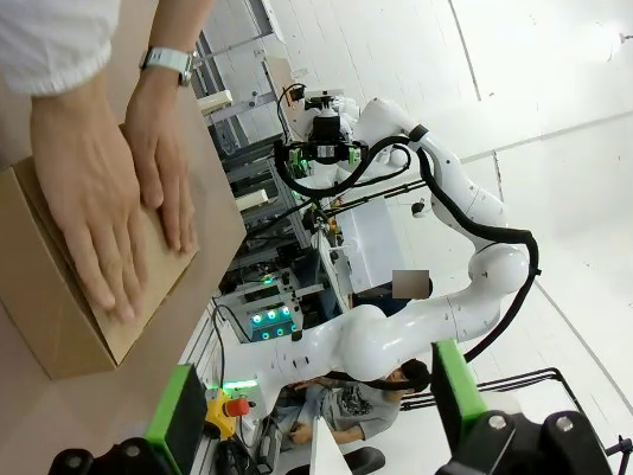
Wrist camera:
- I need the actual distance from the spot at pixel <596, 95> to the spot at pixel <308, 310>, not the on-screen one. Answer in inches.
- 143.0 in
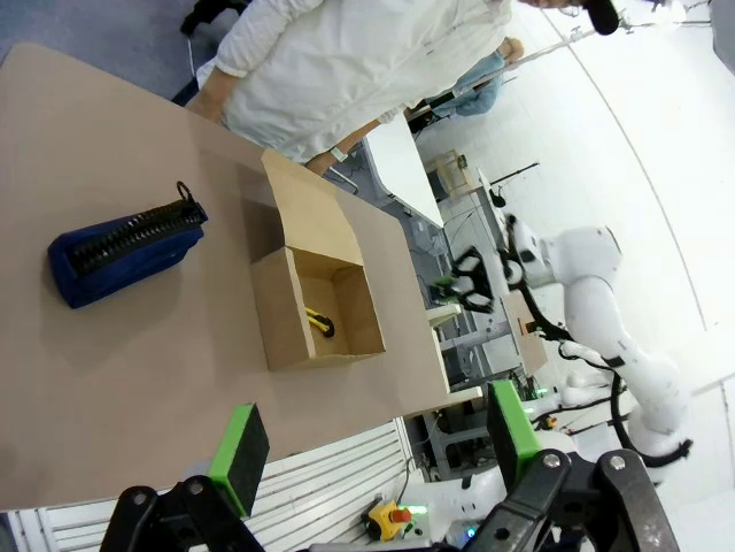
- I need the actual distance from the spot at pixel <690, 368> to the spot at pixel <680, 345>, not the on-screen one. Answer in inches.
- 10.1 in
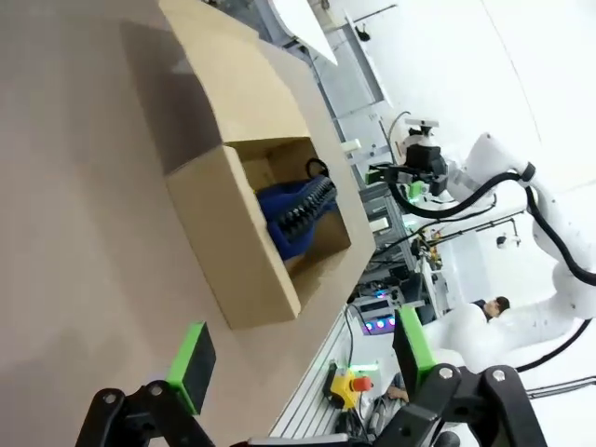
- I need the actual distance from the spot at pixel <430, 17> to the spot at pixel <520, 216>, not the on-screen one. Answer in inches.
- 102.9 in
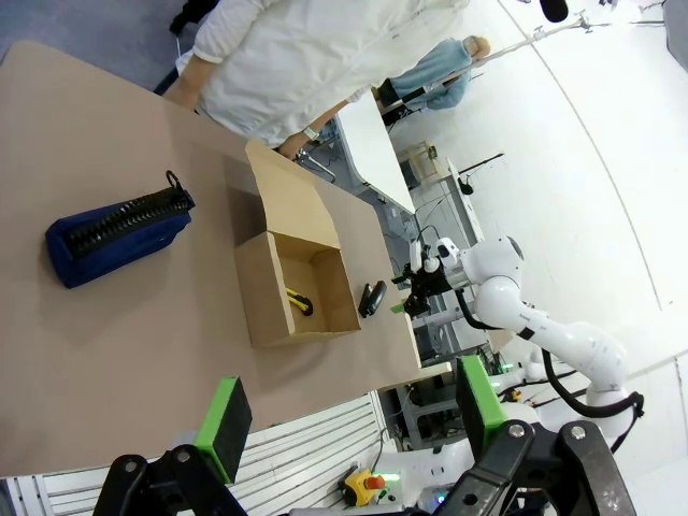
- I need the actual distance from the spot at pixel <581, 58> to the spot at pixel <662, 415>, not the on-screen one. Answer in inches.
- 165.1 in
